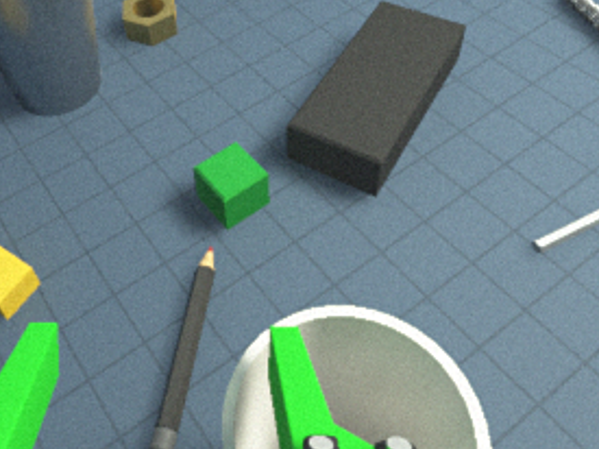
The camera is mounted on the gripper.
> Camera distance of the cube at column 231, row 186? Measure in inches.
12.1
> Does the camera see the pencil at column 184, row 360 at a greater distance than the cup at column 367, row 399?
yes
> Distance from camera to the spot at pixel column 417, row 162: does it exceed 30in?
no
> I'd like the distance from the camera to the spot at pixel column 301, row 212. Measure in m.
0.331
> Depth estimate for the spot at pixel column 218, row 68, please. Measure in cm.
38.5
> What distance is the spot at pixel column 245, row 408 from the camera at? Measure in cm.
20.1
